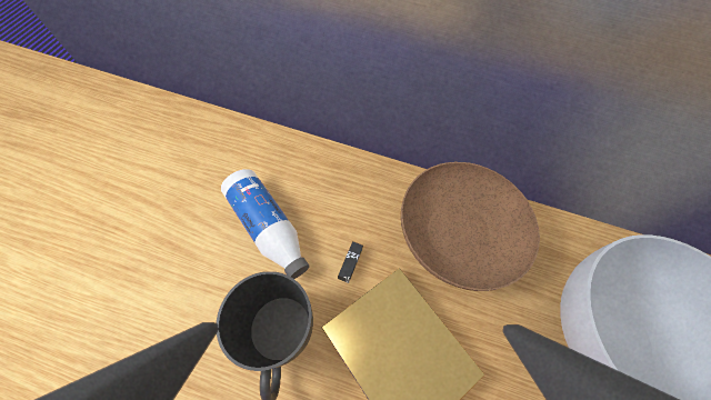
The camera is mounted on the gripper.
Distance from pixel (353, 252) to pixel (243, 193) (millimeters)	167
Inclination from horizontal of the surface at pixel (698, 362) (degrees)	53
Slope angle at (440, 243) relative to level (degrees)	1
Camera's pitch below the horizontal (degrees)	63
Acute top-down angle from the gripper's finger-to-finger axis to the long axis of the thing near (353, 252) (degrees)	69
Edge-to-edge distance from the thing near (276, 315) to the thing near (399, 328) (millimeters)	10
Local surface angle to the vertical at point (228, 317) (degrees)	2
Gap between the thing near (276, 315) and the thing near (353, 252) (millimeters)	53
